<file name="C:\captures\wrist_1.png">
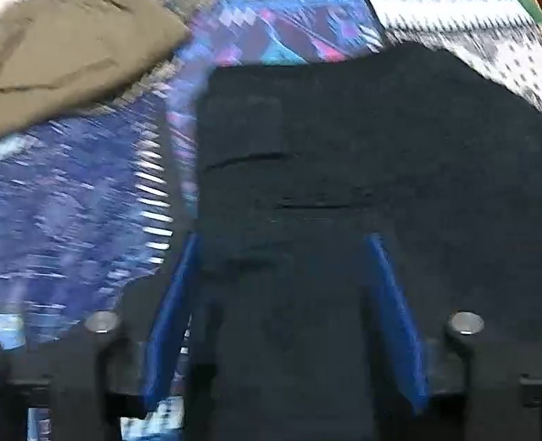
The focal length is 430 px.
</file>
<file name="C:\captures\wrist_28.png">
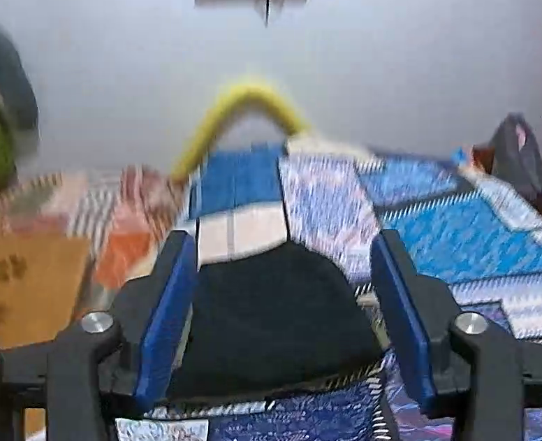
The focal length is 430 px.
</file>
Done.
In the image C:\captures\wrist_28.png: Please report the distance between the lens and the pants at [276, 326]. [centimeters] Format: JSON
{"estimate_cm": 53.6}

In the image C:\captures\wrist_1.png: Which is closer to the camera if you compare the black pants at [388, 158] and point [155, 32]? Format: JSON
{"estimate": "black pants at [388, 158]"}

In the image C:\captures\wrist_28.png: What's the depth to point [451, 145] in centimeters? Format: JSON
{"estimate_cm": 182.0}

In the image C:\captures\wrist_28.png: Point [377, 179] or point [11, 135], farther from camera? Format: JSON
{"estimate": "point [11, 135]"}

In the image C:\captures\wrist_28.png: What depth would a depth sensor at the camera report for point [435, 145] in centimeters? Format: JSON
{"estimate_cm": 180.8}

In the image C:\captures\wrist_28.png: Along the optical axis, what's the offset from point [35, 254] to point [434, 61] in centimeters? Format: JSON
{"estimate_cm": 81.7}

